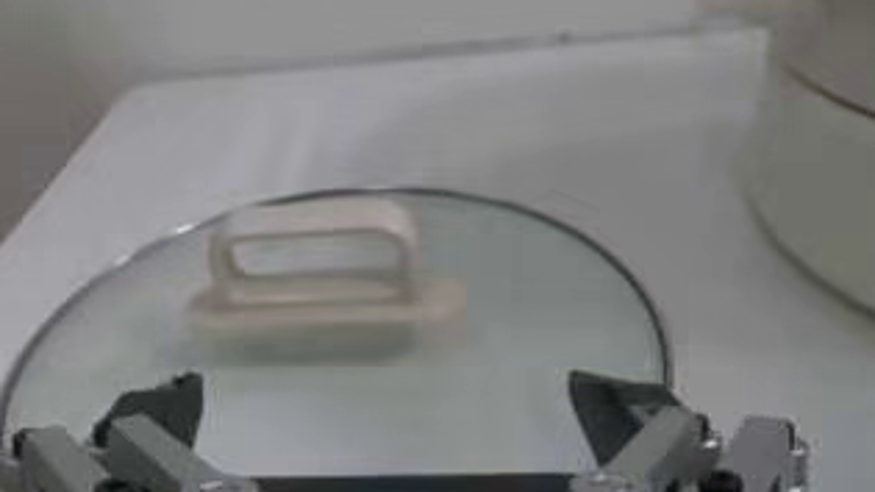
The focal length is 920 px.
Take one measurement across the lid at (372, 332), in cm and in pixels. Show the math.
True span ≈ 28.9 cm
Endpoints: (40, 332), (662, 332)
Apparent span = 662 - 40 = 622 px
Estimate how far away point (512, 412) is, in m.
0.355
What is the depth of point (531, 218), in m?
0.482
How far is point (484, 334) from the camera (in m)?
0.402
